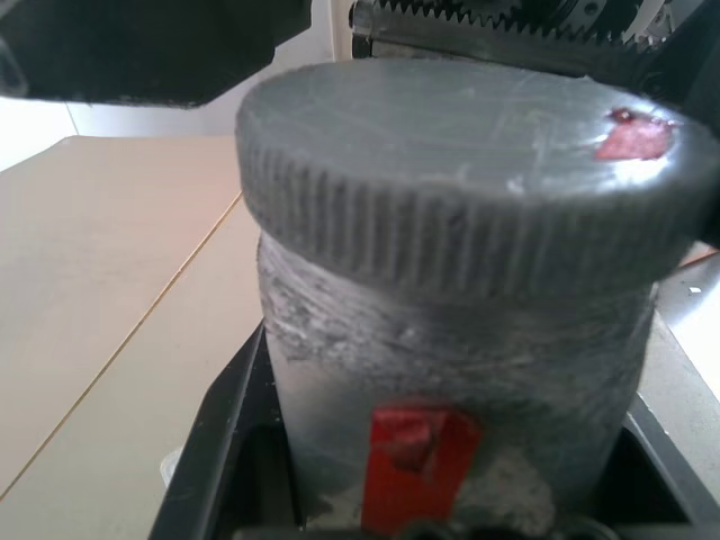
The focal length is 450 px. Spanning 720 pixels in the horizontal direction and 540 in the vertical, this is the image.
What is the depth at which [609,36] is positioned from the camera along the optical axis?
80 mm

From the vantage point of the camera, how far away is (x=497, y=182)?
47 mm

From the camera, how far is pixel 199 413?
0.206 feet

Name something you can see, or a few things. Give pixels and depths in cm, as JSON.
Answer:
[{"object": "jar", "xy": [450, 370], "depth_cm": 5.6}, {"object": "lid", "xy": [474, 181], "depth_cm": 4.7}]

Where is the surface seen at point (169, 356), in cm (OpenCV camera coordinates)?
(-13.8, 6.1, 31.8)

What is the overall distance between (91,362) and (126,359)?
2.5 centimetres

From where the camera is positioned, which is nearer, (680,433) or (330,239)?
(330,239)

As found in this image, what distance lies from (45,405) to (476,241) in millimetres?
335

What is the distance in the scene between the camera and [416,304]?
0.053 metres

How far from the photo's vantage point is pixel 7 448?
26.0cm

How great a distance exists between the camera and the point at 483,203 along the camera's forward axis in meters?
0.046

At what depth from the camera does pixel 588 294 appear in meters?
0.051

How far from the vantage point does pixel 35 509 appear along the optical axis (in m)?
0.228

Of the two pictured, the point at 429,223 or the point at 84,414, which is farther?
the point at 84,414

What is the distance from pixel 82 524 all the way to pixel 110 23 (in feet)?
0.801

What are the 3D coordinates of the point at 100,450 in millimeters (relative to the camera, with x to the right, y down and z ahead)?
(-152, 105, 255)

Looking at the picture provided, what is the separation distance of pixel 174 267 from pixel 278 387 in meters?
0.393

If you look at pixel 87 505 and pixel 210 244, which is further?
pixel 210 244
